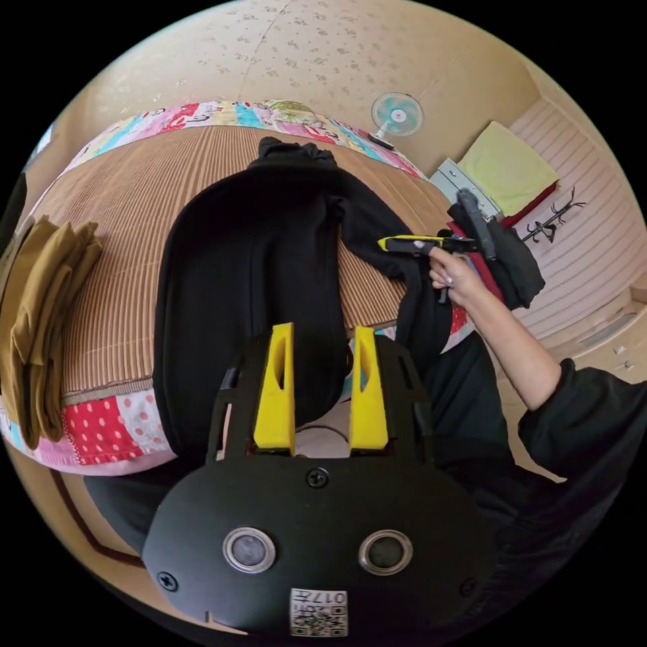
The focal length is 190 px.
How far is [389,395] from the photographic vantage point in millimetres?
78

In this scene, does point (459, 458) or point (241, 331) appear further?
point (459, 458)

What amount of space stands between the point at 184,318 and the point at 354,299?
0.761ft

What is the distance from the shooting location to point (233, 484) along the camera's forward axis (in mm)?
41

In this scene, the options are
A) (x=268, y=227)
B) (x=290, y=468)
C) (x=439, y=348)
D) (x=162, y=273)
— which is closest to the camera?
(x=290, y=468)

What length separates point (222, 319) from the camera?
191 millimetres

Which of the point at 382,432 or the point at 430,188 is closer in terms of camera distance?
the point at 382,432

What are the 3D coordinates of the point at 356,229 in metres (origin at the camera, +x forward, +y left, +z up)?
(0.315, -0.056, 0.183)

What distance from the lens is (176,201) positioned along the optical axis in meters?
0.217

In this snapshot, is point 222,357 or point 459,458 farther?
point 459,458

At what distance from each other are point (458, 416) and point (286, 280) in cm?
43.5

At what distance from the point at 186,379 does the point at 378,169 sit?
98.1 centimetres

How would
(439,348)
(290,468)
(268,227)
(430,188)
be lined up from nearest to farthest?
(290,468)
(268,227)
(439,348)
(430,188)

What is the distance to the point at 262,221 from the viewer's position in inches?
10.07

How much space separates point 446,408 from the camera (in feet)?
1.168

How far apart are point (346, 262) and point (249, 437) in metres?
0.304

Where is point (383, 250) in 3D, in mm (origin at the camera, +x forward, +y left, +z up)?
(320, -105, 146)

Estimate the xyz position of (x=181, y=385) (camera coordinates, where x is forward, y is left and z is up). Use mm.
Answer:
(152, 144, -55)

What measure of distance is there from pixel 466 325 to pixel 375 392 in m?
0.510

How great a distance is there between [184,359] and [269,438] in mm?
158

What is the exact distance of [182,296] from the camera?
6.95 inches

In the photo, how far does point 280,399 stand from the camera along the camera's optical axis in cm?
7.5

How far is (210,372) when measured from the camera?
6.65 inches
